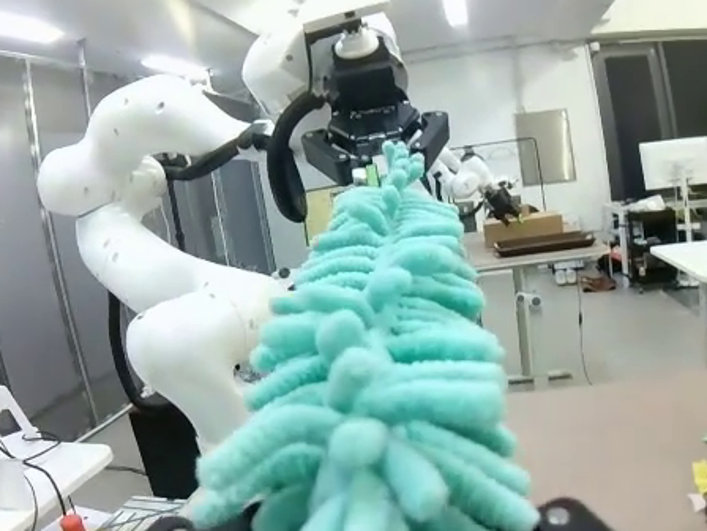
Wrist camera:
point (149, 424) distance from viewpoint - 2.3 m
nearest pick (point (112, 517), point (692, 101)) - point (112, 517)
more distant: point (567, 294) or point (179, 327) - point (567, 294)
